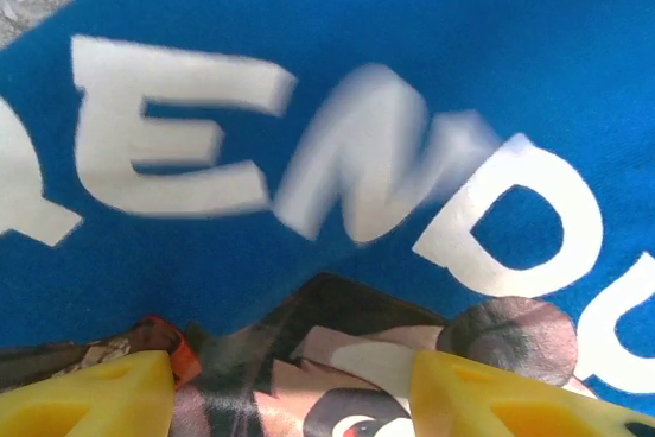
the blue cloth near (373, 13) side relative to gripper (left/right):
right
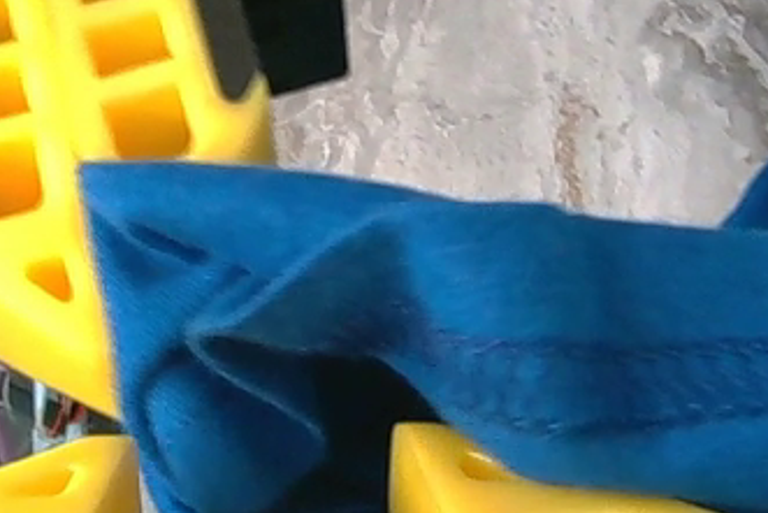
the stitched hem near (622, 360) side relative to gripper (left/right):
right
